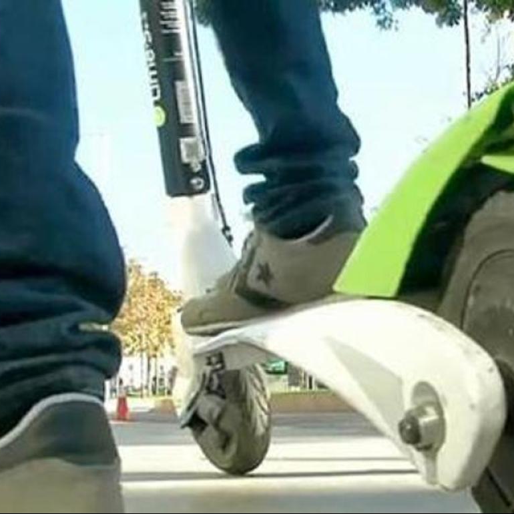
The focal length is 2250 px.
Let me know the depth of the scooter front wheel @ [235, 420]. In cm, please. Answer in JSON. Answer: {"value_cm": 356}
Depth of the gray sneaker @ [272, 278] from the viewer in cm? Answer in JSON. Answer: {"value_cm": 311}
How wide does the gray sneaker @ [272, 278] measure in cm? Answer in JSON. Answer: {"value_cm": 11}
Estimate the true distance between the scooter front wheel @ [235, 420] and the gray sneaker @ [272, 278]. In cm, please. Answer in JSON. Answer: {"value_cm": 51}
